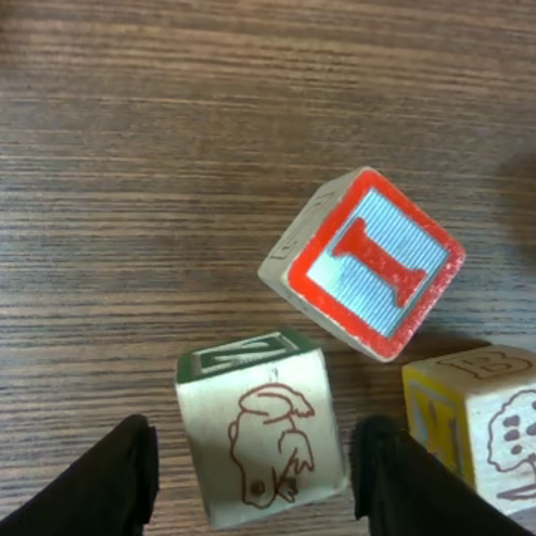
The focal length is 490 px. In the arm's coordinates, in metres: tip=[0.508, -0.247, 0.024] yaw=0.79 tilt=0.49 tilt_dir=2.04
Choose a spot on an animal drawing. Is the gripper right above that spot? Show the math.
Animal drawing: at (258, 425)
Spot straight below the gripper: (258, 440)
Gap right in the picture ≈ 0.001 m
Gap up in the picture ≈ 0.004 m
Picture right, in the arm's axes = (cos(yaw), sin(yaw)) = (cos(0.79), sin(0.79)) = (0.704, 0.710)
Picture up, in the arm's axes = (-sin(yaw), cos(yaw)) = (-0.710, 0.704)
Move = gap right × picture right + gap up × picture up = 0.001 × (0.704, 0.710) + 0.004 × (-0.710, 0.704) = (-0.002, 0.004) m
New position = tip + move = (0.508, -0.247) + (-0.002, 0.004) = (0.506, -0.243) m
Distance to move = √((-0.002)² + 0.004²) = 0.004 m
Lined up (within 0.02 m)? 0.004 < 0.02, so yes
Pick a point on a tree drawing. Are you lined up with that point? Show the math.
Tree drawing: at (509, 425)
Spot straight below the gripper: (258, 440)
Gap right in the picture ≈ 0.056 m
Gap up in the picture ≈ 0.000 m
Picture right, in the arm's axes = (cos(yaw), sin(yaw)) = (cos(0.79), sin(0.79)) = (0.704, 0.710)
Picture up, in the arm's axes = (-sin(yaw), cos(yaw)) = (-0.710, 0.704)
Move = gap right × picture right + gap up × picture up = 0.056 × (0.704, 0.710) + 0.000 × (-0.710, 0.704) = (0.039, 0.040) m
New position = tip + move = (0.508, -0.247) + (0.039, 0.040) = (0.547, -0.207) m
Distance to move = √(0.039² + 0.040²) = 0.056 m
Lined up (within 0.02 m)? 0.056 ≥ 0.02, so no
